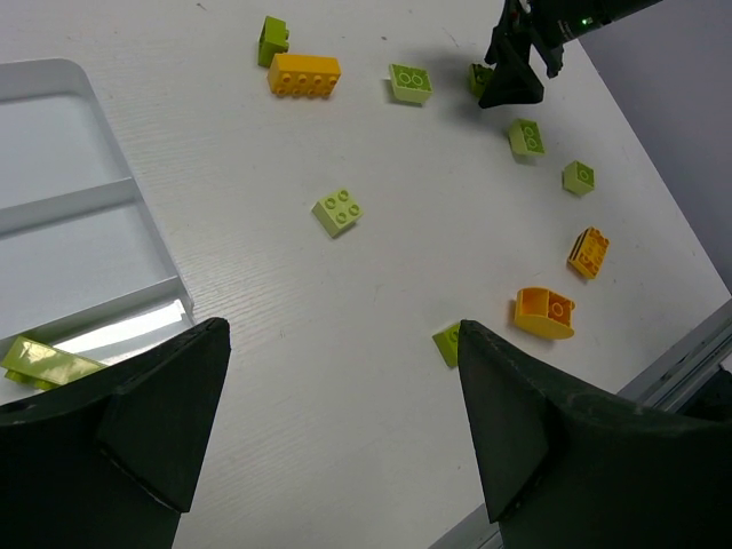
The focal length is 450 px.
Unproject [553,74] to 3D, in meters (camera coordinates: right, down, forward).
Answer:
(0.214, -0.223, 0.487)

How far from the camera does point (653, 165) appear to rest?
0.732m

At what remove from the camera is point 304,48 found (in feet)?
1.539

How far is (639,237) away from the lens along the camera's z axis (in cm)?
60.6

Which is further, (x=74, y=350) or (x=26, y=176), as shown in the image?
(x=26, y=176)

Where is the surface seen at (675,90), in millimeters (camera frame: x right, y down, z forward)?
(489, -289, 683)

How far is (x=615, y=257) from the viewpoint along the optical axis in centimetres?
56.9

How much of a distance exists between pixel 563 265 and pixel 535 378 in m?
0.477

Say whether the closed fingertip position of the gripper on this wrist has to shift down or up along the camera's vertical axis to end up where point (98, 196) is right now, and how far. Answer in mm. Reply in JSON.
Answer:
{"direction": "up", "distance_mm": 77}

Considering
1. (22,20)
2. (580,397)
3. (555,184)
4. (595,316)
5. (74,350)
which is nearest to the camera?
(580,397)

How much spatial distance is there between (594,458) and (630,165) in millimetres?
725

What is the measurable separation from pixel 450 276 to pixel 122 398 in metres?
0.392

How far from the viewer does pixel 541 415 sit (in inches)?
3.14

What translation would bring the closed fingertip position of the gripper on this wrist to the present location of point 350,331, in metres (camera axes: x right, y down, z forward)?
(-0.001, 0.028, 0.237)

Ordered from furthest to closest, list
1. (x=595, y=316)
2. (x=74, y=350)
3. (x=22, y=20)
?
1. (x=595, y=316)
2. (x=22, y=20)
3. (x=74, y=350)

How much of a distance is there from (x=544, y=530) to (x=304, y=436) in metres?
0.283

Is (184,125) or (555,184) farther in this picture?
(555,184)

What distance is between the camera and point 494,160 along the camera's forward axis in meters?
0.534

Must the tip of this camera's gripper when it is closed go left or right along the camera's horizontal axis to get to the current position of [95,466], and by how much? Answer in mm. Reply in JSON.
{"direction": "left", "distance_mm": 39}

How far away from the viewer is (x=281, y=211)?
1.303 ft

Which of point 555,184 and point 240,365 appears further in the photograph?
point 555,184

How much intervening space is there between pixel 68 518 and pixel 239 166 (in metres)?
0.356

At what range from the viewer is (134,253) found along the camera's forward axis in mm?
333

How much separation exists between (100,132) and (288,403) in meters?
0.261

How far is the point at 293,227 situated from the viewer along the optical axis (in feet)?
1.301

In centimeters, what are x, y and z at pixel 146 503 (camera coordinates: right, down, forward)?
(-4.4, 4.7, 9.4)

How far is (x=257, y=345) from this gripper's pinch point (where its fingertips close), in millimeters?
217
